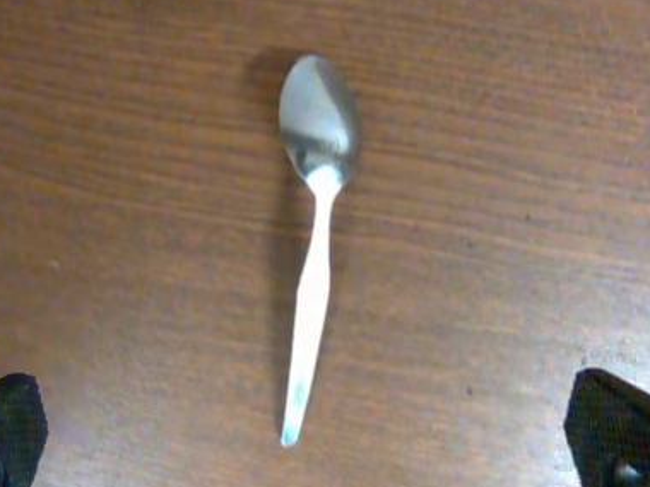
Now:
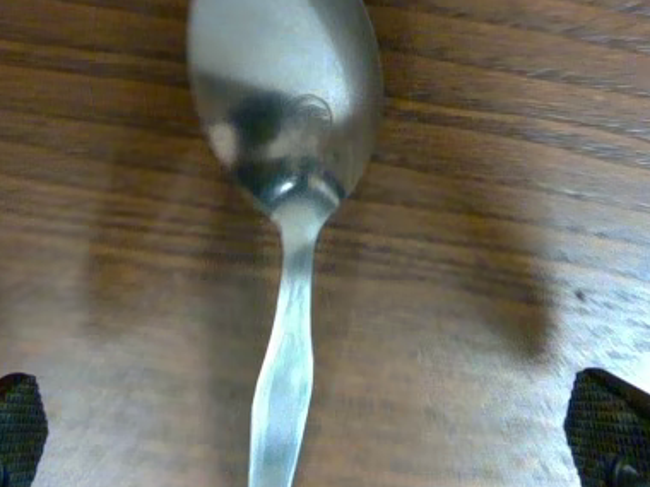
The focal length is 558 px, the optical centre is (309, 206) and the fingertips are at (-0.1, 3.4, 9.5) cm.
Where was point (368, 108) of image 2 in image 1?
[355, 146]
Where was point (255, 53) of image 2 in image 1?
[307, 117]
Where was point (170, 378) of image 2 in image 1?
[244, 298]
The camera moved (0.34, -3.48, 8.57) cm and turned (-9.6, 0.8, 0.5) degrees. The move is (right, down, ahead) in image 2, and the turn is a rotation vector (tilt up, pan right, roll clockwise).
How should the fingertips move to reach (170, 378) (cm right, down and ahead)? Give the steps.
Same point in image 1: (244, 298)
Lens distortion: small
Without the rotation = (244, 298) rotated by (9.6, -0.8, -0.5) degrees = (237, 204)
Disparity in y = 204 - 378 = -174 px
Pixels from centre = 204 - 206 = -2 px
Depth = (focal length * move down - pixels from centre * move ahead) / disparity = (558 * (-3.48) - (-2) * 8.57) / (-174) = (-1941.84 - (-17.14)) / (-174) = -1924.7 / (-174) = 11.1 cm
Right of the camera = (x - centre x) * depth / focal length = (170 - 309) * 11.1 / 558 = -2.8 cm
Down from the camera = (y - centre y) * depth / focal length = (378 - 206) * 11.1 / 558 = 3.4 cm
Offset = (right, down, depth) - fingertips = (-2.8, 3.4, 11.1) - (-0.1, 3.4, 9.5) = (-2.7, 0.0, 1.6) cm
Between the fingers? maybe
